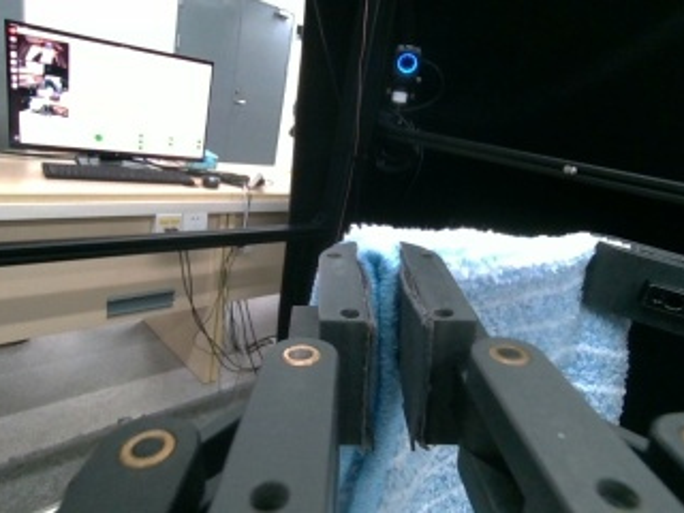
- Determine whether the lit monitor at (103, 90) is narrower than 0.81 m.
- yep
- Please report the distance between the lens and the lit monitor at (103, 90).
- I'd estimate 1.47 m.
